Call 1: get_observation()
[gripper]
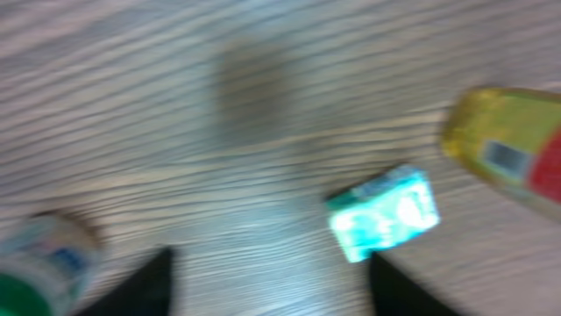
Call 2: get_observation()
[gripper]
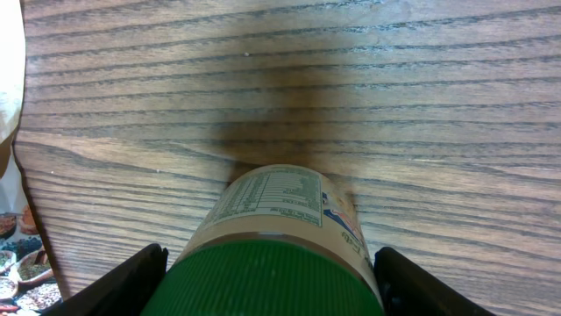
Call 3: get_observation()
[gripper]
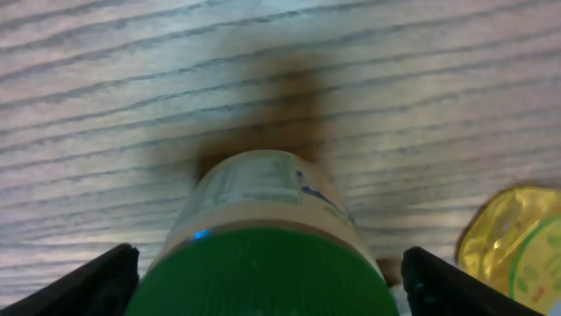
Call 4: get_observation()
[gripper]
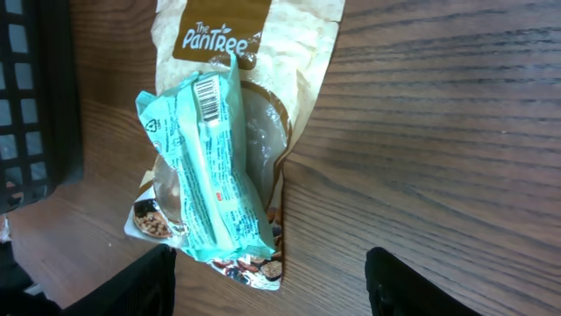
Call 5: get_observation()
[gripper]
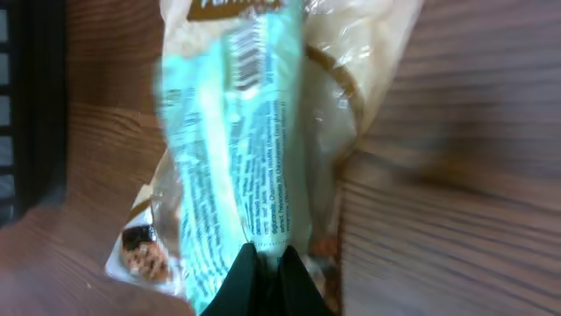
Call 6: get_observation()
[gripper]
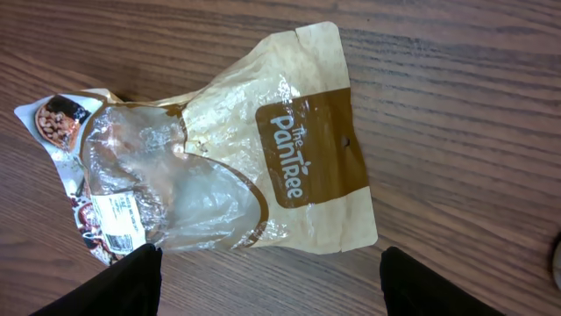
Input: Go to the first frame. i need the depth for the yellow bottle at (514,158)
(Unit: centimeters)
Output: 16 cm
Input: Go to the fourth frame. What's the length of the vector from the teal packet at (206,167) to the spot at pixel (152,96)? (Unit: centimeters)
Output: 7 cm
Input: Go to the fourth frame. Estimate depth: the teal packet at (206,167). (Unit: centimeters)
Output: 17 cm
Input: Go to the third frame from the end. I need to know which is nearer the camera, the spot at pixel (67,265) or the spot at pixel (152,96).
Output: The spot at pixel (152,96)
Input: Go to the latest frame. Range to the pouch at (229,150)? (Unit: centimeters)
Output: 18 cm
